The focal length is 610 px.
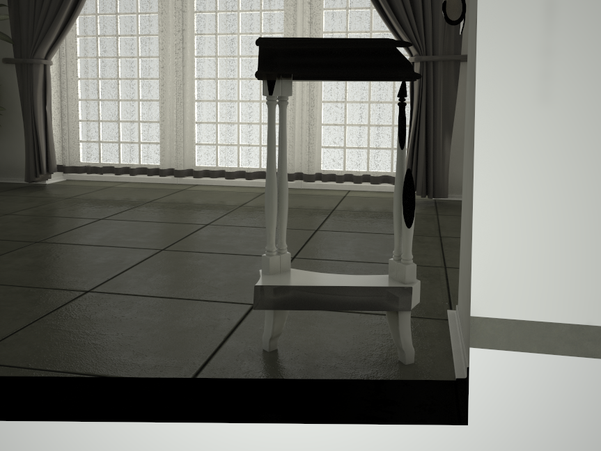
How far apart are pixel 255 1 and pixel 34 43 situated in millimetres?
1604

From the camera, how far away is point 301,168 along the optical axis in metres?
4.37

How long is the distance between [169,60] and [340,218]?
73.6 inches

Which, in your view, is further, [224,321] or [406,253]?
[224,321]

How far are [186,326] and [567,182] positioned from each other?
1.18 m

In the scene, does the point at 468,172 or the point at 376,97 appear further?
the point at 376,97

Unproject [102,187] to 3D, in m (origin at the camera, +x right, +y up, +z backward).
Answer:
(-1.50, 0.29, -4.61)

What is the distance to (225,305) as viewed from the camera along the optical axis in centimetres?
199

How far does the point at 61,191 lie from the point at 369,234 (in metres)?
2.45

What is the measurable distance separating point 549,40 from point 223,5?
2995 mm

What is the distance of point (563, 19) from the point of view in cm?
171

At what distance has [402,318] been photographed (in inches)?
59.8

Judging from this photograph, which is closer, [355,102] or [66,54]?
[355,102]

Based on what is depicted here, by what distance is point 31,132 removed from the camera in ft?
14.3

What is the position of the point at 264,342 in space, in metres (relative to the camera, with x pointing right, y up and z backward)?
(-0.09, -0.30, -1.63)

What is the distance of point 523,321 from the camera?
74.6 inches

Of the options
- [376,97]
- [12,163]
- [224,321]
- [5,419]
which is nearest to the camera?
[5,419]

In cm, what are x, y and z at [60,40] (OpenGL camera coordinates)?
(-173, 133, -429)

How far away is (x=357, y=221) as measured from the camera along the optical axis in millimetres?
3395

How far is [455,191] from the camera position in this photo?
4208 millimetres

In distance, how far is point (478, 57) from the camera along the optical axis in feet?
5.81

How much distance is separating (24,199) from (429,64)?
2.77 m

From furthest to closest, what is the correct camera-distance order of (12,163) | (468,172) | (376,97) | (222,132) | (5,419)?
(12,163)
(222,132)
(376,97)
(468,172)
(5,419)
